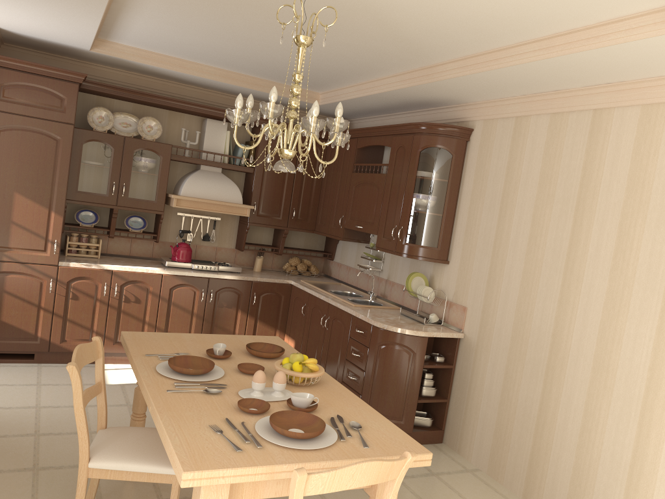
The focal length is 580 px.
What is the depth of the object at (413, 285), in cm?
449.8
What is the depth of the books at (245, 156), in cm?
557.4
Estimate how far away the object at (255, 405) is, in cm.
222.0
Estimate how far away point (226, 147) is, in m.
5.476
